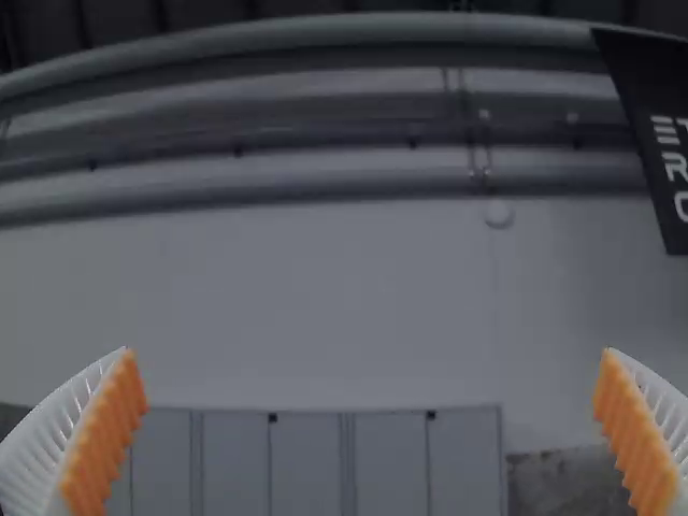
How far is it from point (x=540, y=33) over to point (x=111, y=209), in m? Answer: 3.05 metres
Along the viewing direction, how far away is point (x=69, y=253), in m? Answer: 3.53 metres
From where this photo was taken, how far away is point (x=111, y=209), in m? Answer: 3.58 metres
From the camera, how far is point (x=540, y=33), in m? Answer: 3.44 metres
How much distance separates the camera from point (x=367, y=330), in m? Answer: 3.24 metres
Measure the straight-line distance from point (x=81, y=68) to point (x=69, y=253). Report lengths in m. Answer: 1.35 metres
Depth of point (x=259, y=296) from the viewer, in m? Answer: 3.34 metres
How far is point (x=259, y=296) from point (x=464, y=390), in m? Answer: 1.27 metres
